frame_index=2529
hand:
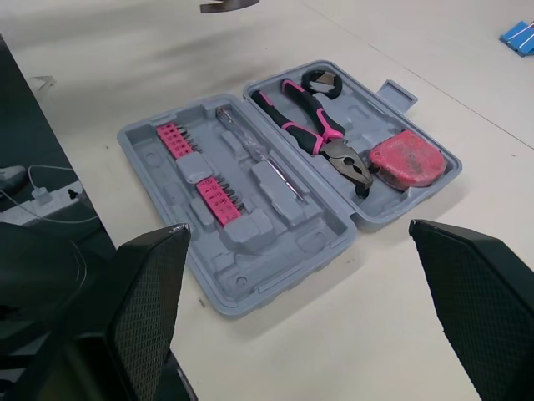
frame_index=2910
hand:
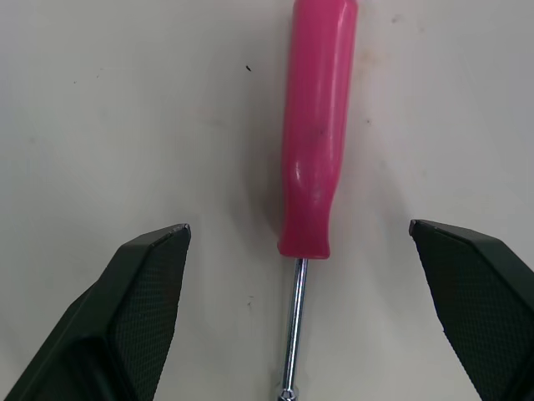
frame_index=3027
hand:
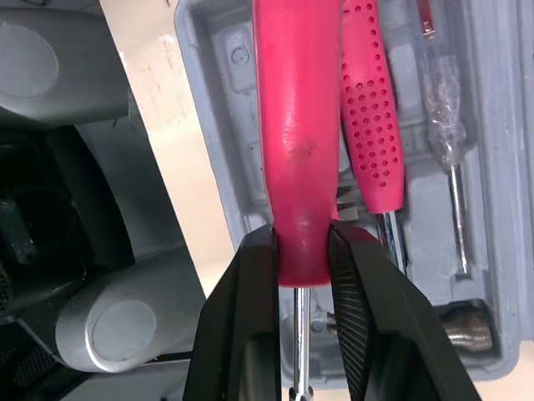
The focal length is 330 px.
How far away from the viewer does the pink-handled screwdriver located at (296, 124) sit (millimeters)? About 82 mm.
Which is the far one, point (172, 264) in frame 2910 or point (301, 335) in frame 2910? Point (301, 335) in frame 2910.
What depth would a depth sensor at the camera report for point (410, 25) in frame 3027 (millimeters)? It's 130 mm away.
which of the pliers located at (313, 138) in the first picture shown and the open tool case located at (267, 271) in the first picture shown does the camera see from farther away The pliers, I'd say.
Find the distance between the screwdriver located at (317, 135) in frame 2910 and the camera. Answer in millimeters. 98 mm or so.
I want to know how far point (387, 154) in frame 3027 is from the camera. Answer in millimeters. The depth is 135 mm.
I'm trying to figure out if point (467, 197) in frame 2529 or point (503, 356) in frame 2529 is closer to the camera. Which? It's point (503, 356) in frame 2529.
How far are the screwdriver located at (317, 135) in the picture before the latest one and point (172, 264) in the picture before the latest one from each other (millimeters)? approx 55 mm
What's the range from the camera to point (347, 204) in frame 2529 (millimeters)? 268 mm or so.
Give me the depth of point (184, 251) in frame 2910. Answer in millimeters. 95 mm, roughly.
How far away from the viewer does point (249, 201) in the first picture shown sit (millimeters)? Estimated at 269 mm.
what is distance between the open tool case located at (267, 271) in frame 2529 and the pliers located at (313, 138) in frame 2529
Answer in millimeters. My estimate is 135 mm.
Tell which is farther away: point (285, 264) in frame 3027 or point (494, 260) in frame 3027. Farther: point (494, 260) in frame 3027
